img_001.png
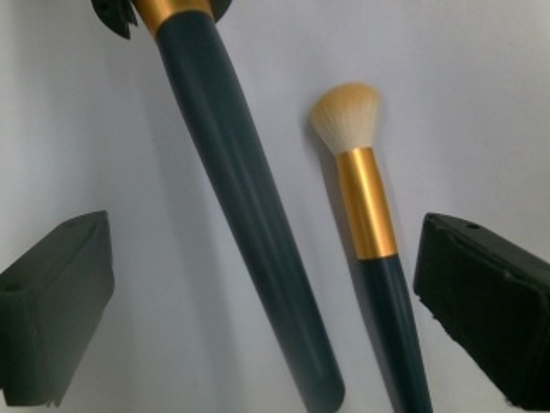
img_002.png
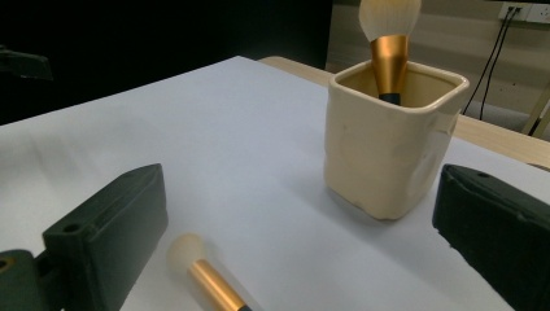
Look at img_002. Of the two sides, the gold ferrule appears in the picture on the right.
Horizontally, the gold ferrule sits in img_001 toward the right.
